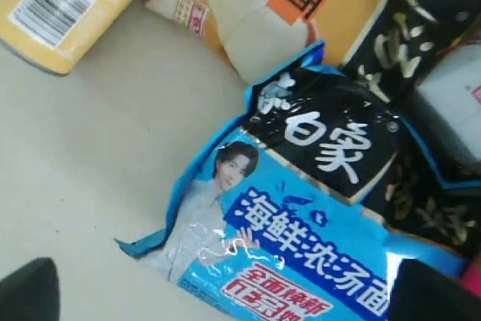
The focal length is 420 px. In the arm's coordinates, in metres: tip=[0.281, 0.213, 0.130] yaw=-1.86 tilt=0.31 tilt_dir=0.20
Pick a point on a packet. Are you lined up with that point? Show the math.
Packet: pixel (300, 236)
Spot straight below the gripper: (248, 230)
Gap right in the image ≈ 0.024 m
Gap up in the image ≈ 0.000 m
Image right, in the arm's axes = (cos(yaw), sin(yaw)) = (cos(-1.86), sin(-1.86)) = (-0.285, -0.958)
Image up, in the arm's axes = (-sin(yaw), cos(yaw)) = (0.958, -0.285)
Move = gap right × image right + gap up × image up = 0.024 × (-0.285, -0.958) + 0.000 × (0.958, -0.285) = (-0.007, -0.023) m
Target = tip + move = (0.281, 0.213) + (-0.007, -0.023) = (0.274, 0.190) m
Distance to move = √((-0.007)² + (-0.023)²) = 0.024 m
Lined up (within 0.02 m)? 0.024 ≥ 0.02, so no
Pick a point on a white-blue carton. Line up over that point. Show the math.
White-blue carton: pixel (464, 89)
Spot straight below the gripper: (248, 230)
Gap right in the image ≈ 0.094 m
Gap up in the image ≈ 0.066 m
Image right, in the arm's axes = (cos(yaw), sin(yaw)) = (cos(-1.86), sin(-1.86)) = (-0.285, -0.958)
Image up, in the arm's axes = (-sin(yaw), cos(yaw)) = (0.958, -0.285)
Move = gap right × image right + gap up × image up = 0.094 × (-0.285, -0.958) + 0.066 × (0.958, -0.285) = (0.036, -0.109) m
Target = tip + move = (0.281, 0.213) + (0.036, -0.109) = (0.317, 0.104) m
Distance to move = √(0.036² + (-0.109)²) = 0.115 m
Lined up before moving (within 0.02 m)? 0.115 ≥ 0.02, so no
